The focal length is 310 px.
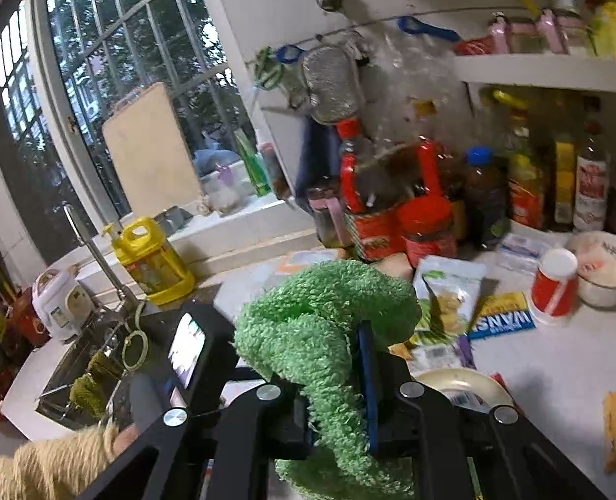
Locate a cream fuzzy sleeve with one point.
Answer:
(17, 490)

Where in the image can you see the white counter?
(601, 352)

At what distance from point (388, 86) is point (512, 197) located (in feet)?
0.928

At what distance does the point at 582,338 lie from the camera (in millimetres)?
249

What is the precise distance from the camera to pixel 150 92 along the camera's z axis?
684 mm

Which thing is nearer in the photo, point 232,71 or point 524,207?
point 524,207

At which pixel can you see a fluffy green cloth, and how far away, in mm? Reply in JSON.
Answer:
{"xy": [324, 337], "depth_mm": 98}

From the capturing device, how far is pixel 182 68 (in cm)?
77.5

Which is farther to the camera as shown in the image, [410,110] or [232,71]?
[232,71]

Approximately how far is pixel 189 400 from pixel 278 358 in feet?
0.442

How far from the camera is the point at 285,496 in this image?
25.1 centimetres

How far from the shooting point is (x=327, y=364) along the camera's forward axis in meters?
0.088

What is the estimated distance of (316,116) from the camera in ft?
1.577

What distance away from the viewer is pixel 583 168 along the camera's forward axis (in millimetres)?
308

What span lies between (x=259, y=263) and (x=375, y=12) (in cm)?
58.8

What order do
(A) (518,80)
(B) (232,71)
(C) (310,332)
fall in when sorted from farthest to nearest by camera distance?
(B) (232,71), (A) (518,80), (C) (310,332)

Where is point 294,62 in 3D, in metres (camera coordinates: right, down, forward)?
(-0.031, -0.326, 0.459)

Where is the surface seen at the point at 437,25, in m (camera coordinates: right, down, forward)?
(0.214, -0.405, 0.394)

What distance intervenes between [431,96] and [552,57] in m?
0.231

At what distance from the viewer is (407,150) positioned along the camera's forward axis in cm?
50.0
